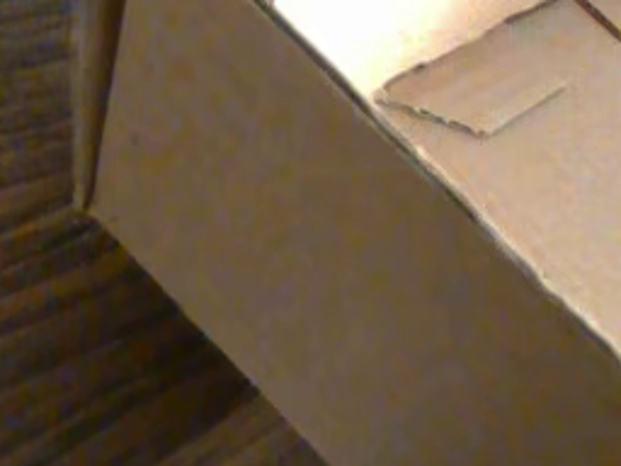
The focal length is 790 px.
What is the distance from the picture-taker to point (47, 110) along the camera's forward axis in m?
0.102

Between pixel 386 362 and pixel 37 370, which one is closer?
pixel 386 362

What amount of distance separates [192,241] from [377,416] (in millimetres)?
27

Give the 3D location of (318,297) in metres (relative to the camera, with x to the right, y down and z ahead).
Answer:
(0.001, 0.006, 0.076)

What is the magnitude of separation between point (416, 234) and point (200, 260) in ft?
0.099

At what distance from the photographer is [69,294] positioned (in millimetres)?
103

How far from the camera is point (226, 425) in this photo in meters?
0.119

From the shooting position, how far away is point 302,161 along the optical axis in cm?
6.9

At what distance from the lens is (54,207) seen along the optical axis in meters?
0.102

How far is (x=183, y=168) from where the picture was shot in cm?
8.1

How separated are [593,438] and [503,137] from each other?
80 mm

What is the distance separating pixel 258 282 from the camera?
0.266 ft

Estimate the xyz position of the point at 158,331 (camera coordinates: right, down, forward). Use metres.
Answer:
(-0.021, 0.014, 0.112)

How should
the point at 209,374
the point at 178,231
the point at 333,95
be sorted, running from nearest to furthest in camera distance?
the point at 333,95 → the point at 178,231 → the point at 209,374

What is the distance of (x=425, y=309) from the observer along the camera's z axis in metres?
0.067

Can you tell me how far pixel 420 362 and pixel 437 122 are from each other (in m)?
0.067

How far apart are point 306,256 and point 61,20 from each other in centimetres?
5.1

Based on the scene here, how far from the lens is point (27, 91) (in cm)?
10.1

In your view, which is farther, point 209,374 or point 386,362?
point 209,374

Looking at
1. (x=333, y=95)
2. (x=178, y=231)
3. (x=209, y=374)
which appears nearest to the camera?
(x=333, y=95)

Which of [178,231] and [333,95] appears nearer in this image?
[333,95]

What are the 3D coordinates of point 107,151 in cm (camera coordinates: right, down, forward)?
(-2.1, -0.8, 8.8)

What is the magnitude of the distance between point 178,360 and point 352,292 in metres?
0.049
